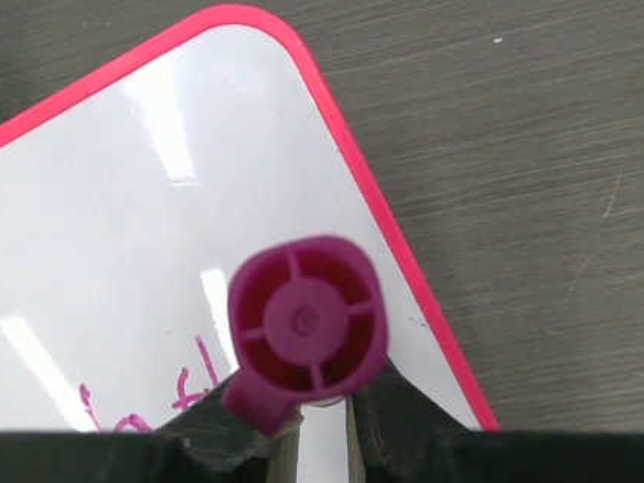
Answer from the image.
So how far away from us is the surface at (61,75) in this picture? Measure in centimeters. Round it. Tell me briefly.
The z-distance from the camera to the surface at (61,75) is 44 cm.
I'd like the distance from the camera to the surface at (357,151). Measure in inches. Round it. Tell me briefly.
Seen from the camera, the surface at (357,151) lies at a depth of 7 in.
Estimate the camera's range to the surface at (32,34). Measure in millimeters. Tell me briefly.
Seen from the camera, the surface at (32,34) lies at a depth of 469 mm.
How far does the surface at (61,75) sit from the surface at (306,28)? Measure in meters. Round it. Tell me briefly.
Going straight from the surface at (306,28) to the surface at (61,75) covers 0.19 m.
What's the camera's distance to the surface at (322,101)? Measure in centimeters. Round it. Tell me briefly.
The distance between the lens and the surface at (322,101) is 18 cm.
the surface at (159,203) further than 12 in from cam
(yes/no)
No
